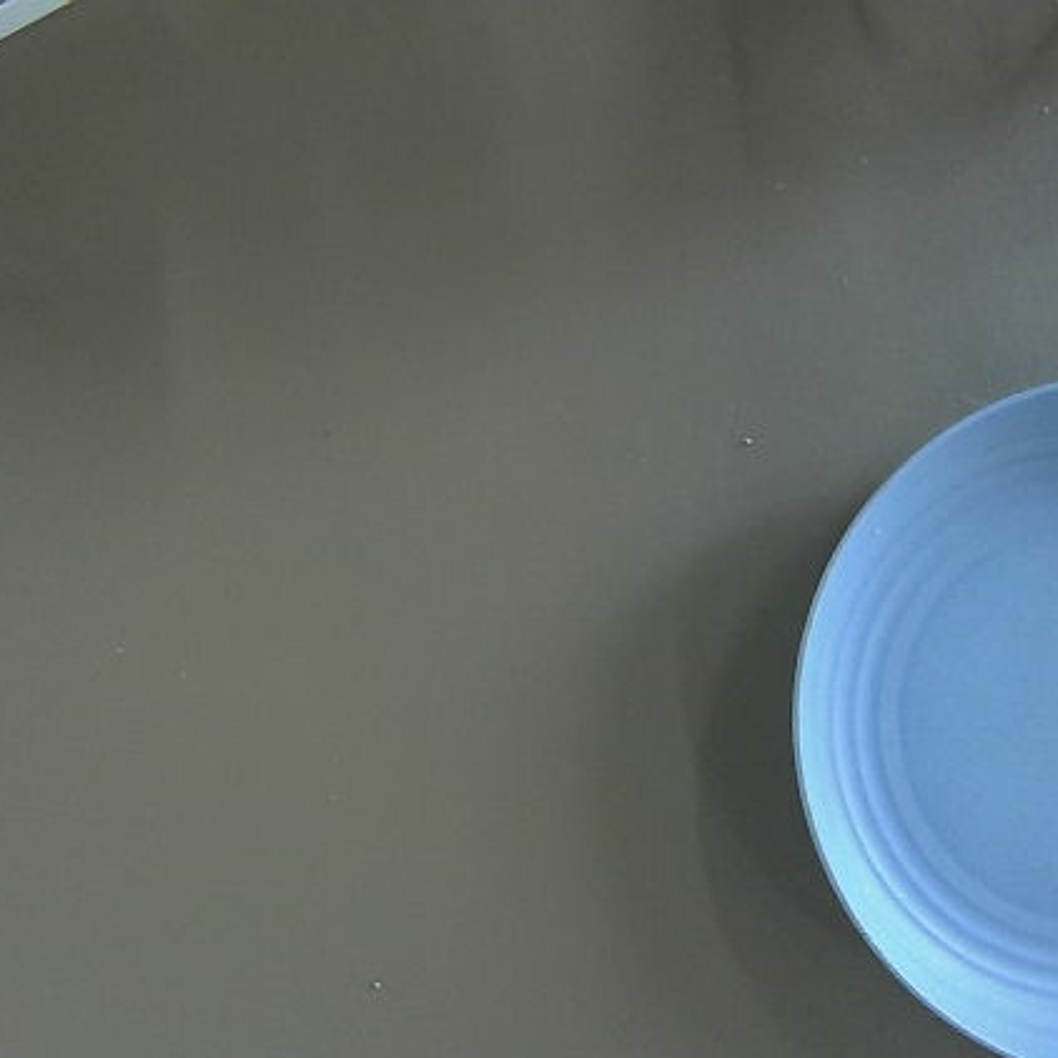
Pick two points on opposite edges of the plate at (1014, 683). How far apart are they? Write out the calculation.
Real size ≈ 21.0 cm
Edge pixels: (1011, 399), (1011, 1056)
Size in the image = 1056 - 399 = 657 px
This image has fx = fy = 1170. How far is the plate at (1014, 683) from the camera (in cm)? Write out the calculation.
Distance from the camera = focal length * real size / size in the image = 1170 * 21.0 / 657 = 37.4 cm
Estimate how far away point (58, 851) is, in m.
0.384
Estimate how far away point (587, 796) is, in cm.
39.0
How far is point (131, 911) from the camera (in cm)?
38.3
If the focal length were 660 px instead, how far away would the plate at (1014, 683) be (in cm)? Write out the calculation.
Distance from the camera = focal length * real size / size in the image = 660 * 21.0 / 657 = 21.1 cm
